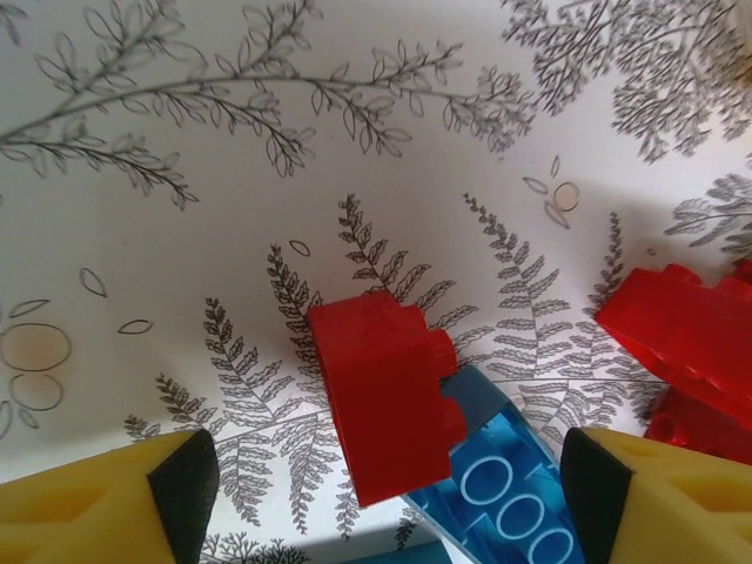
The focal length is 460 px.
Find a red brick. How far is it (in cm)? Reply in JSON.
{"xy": [388, 393], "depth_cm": 8.1}
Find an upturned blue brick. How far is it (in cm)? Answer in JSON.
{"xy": [505, 499], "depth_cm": 11.0}
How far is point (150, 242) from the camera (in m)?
0.094
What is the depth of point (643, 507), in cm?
6.5
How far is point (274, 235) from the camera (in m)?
0.100
